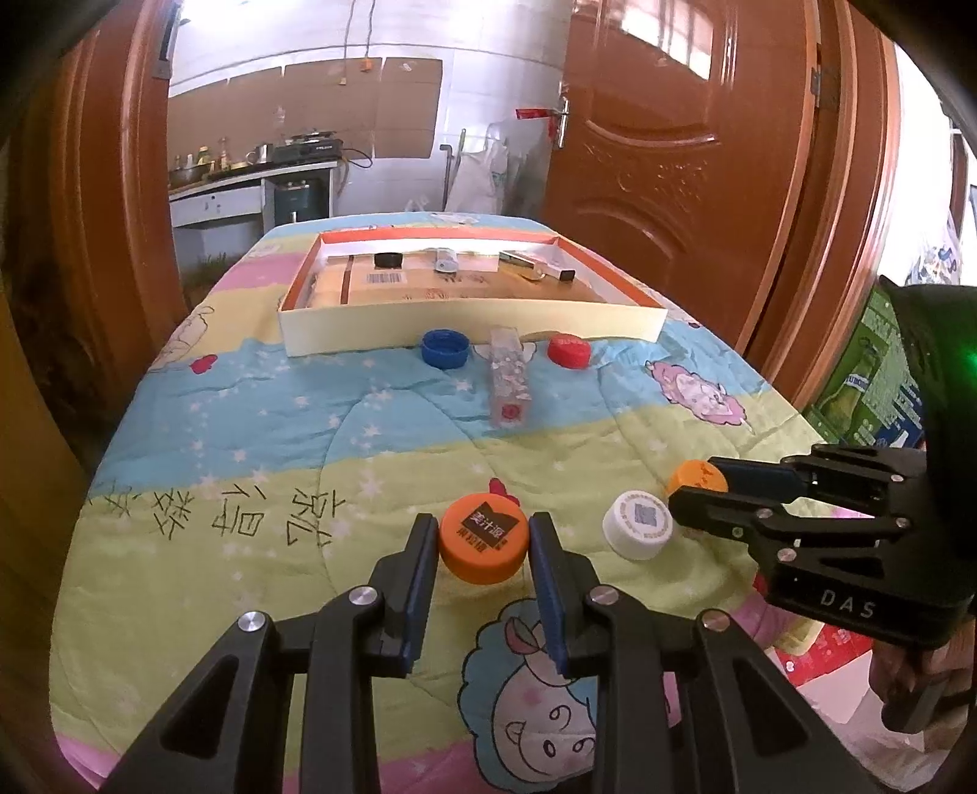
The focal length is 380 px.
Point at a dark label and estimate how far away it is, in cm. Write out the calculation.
Position in the image: (483, 541)
Opposite edges: (467, 516), (506, 539)
Span in the image = √((506 - 467)² + (539 - 516)²) = 45 px
Actual span ≈ 1.4 cm
Depth = focal length × actual span / span in the image = 380 × 1.4 / 45 = 11.8 cm
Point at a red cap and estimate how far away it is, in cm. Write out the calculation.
Position in the image: (570, 350)
Opposite edges: (546, 346), (590, 356)
Span in the image = √((590 - 546)² + (356 - 346)²) = 45 px
Actual span ≈ 3.1 cm
Depth = focal length × actual span / span in the image = 380 × 3.1 / 45 = 26.2 cm
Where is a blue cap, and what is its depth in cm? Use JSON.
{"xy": [446, 349], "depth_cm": 23.9}
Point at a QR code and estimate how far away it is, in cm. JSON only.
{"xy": [646, 514], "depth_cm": 14.5}
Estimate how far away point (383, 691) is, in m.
0.09
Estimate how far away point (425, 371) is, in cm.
22.4
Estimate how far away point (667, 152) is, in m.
0.57
